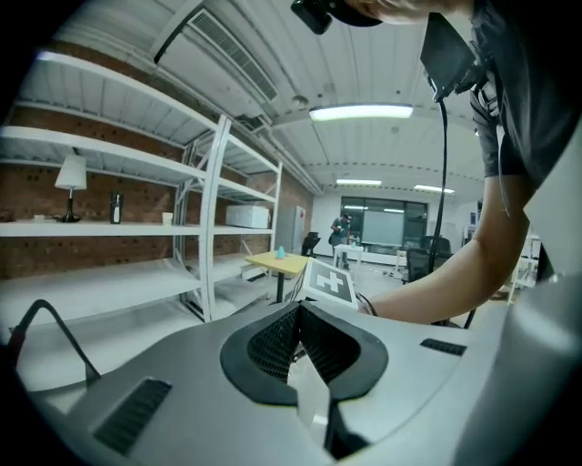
distance from camera to the surface at (324, 250):
5.76 meters
distance from camera to the surface at (272, 204):
3.02 meters
distance from camera to the surface at (374, 257):
5.06 meters
distance from camera to the surface at (197, 147):
1.25 meters
distance from camera to the surface at (399, 131):
1.76 meters
distance from camera to the surface at (342, 195):
5.54 meters
spatial distance the surface at (324, 250) to the surface at (197, 147):
5.37 meters
camera depth of the surface at (407, 160):
2.58 meters
